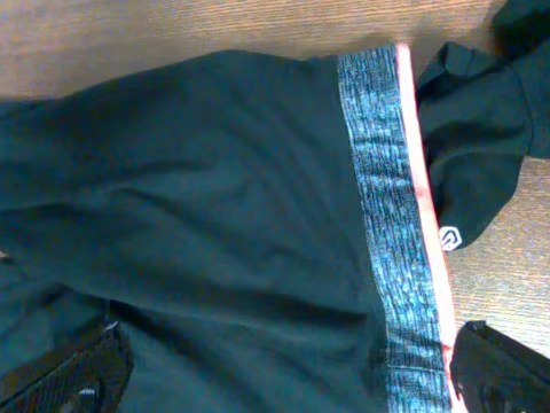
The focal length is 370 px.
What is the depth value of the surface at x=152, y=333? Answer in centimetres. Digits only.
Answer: 29
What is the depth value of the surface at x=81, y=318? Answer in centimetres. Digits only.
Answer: 32
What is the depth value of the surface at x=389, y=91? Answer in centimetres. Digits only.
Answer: 22
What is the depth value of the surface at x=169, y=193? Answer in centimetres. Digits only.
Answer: 29
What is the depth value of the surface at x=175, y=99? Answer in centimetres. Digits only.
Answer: 30
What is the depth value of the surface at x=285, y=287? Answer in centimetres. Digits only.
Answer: 26
